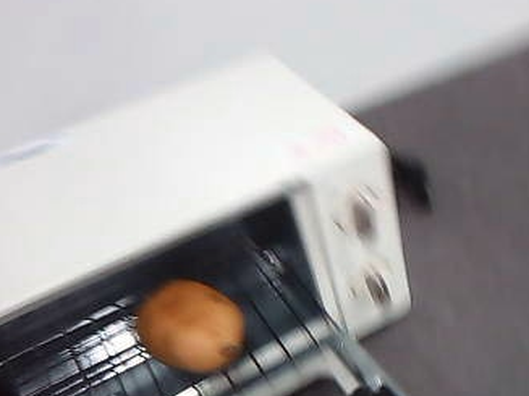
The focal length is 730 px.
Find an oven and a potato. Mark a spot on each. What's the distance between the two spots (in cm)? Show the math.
Oven: at (164, 196), depth ≈ 50.9 cm
Potato: at (191, 327), depth ≈ 51.9 cm
Gap across the image ≈ 9.3 cm
Depth gap = 51.9 − 50.9 = 1.0 cm
Distance = √(gap across the image² + depth gap²) = √(9.3² + 1.0²) = 9.4 cm
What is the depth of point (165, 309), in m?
0.524
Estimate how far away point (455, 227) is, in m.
0.749
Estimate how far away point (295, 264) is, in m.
0.625
